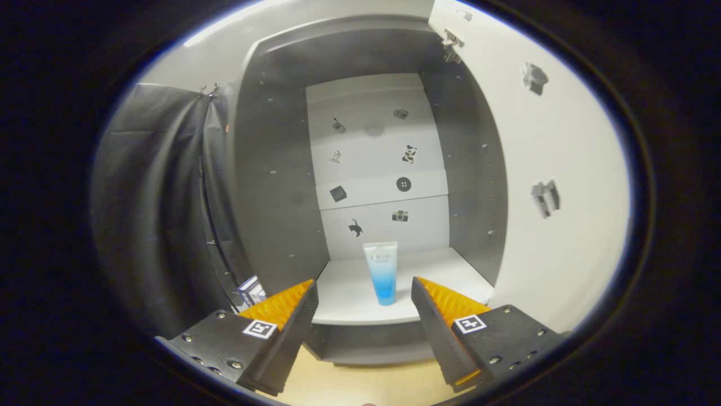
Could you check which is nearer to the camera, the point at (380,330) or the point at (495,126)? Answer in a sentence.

The closer one is the point at (495,126).

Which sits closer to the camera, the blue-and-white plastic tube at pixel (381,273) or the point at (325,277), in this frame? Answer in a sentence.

The blue-and-white plastic tube at pixel (381,273) is closer.

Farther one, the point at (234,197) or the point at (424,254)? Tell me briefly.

The point at (424,254), by depth.

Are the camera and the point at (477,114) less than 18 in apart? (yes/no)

Yes.

